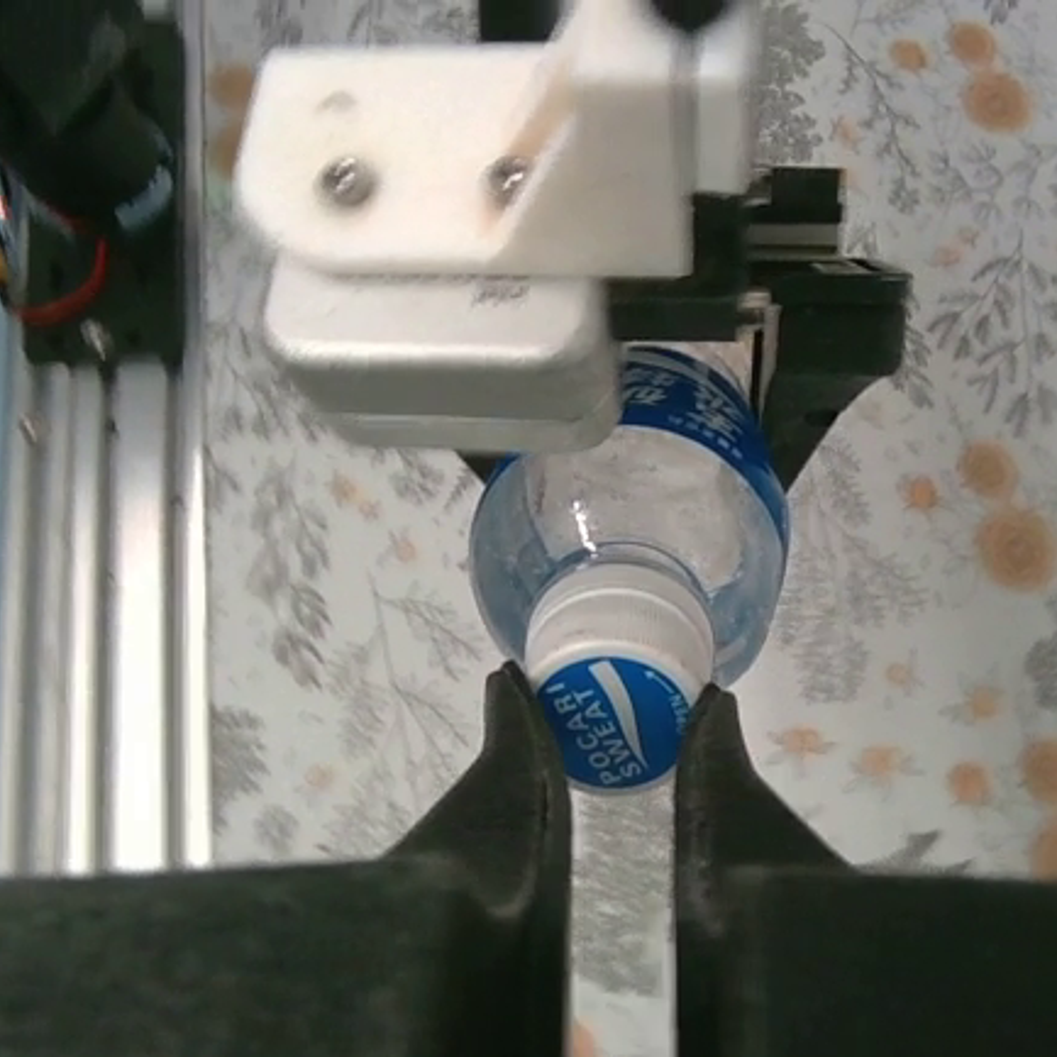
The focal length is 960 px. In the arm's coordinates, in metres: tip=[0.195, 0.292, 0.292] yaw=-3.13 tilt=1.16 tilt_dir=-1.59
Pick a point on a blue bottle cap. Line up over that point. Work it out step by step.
Blue bottle cap: pixel (618, 728)
Going straight down, the gripper lands at: (589, 808)
Gap right in the picture ≈ -0.004 m
Gap up in the picture ≈ -0.007 m (measured in the arm's xy plane; from this camera angle, the point appears above the landing spot)
Picture right, in the arm's axes = (cos(yaw), sin(yaw)) = (cos(-3.13), sin(-3.13)) = (-1.000, -0.012)
Picture up, in the arm's axes = (-sin(yaw), cos(yaw)) = (0.012, -1.000)
Move = gap right × picture right + gap up × picture up = -0.004 × (-1.000, -0.012) + (-0.007) × (0.012, -1.000) = (0.004, 0.007) m
Target = tip + move = (0.195, 0.292) + (0.004, 0.007) = (0.199, 0.299) m
Length of the move = √(0.004² + 0.007²) = 0.008 m
Already lined up (within 0.02 m)? 0.008 < 0.02, so yes
